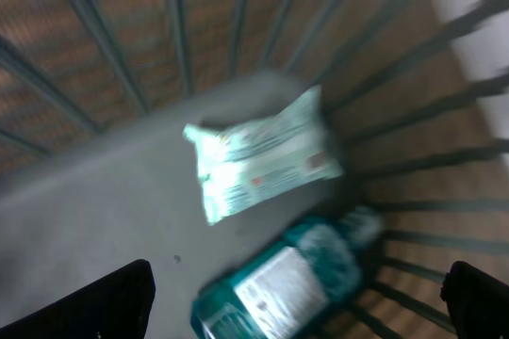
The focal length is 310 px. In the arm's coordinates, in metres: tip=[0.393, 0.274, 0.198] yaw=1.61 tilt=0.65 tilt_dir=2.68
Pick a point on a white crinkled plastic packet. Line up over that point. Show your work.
White crinkled plastic packet: at (264, 156)
Going straight down, the gripper lands at: (223, 227)
Gap right in the image ≈ 0.030 m
Gap up in the image ≈ 0.062 m
Image right, in the arm's axes = (cos(yaw), sin(yaw)) = (cos(1.61), sin(1.61)) = (-0.039, 0.999)
Image up, in the arm's axes = (-sin(yaw), cos(yaw)) = (-0.999, -0.039)
Move = gap right · image right + gap up · image up = 0.030 · (-0.039, 0.999) + 0.062 · (-0.999, -0.039) = (-0.063, 0.028) m
Goal = tip + move = (0.393, 0.274) + (-0.063, 0.028) = (0.330, 0.302) m
Length of the move = √((-0.063)² + 0.028²) = 0.069 m
Lined up before the move (within 0.02 m)? 0.069 ≥ 0.02, so no
